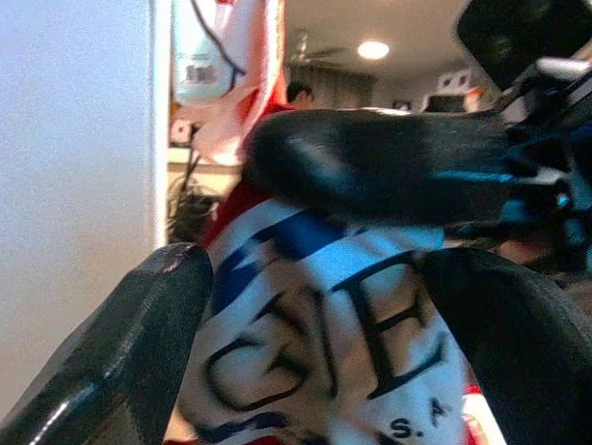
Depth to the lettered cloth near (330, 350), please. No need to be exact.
4 inches.
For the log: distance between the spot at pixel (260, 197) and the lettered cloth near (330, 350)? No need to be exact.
2 inches.
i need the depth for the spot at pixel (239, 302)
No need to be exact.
4 inches.
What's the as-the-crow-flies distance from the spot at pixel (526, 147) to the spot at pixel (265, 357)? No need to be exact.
4 inches.
